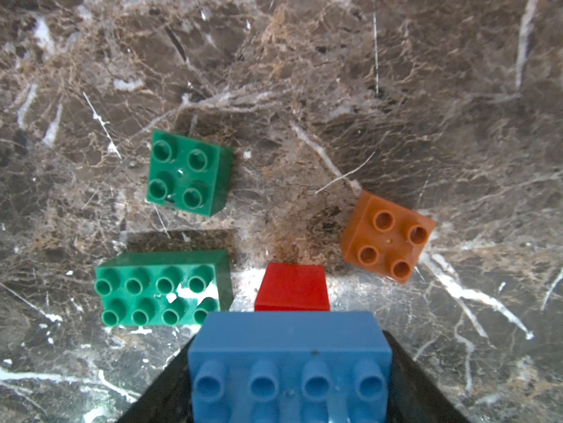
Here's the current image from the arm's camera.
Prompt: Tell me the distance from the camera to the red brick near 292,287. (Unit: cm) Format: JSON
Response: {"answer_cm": 11.2}

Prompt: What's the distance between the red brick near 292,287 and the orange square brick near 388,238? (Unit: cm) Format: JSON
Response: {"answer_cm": 4.9}

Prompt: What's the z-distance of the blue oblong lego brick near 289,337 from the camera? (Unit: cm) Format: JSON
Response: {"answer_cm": 7.9}

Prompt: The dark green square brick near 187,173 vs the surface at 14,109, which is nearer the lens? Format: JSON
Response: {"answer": "dark green square brick near 187,173"}

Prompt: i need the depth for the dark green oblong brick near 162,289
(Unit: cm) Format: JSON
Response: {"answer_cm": 12.0}

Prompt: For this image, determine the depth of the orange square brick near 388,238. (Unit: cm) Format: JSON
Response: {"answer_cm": 10.7}

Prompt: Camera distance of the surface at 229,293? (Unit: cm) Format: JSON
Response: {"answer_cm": 13.7}

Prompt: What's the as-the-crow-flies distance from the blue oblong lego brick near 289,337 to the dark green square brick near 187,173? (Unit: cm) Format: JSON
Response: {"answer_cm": 7.8}

